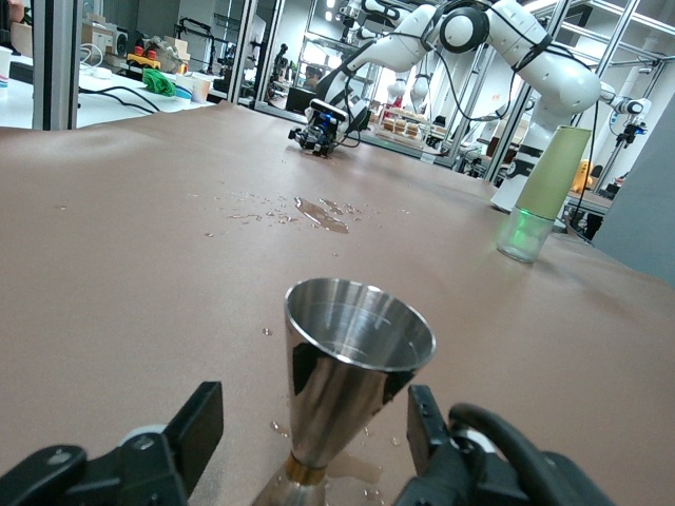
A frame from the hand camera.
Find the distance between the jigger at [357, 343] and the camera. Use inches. 5.6 in
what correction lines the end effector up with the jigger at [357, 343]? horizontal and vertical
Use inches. 0.6 in right; 1.4 in up
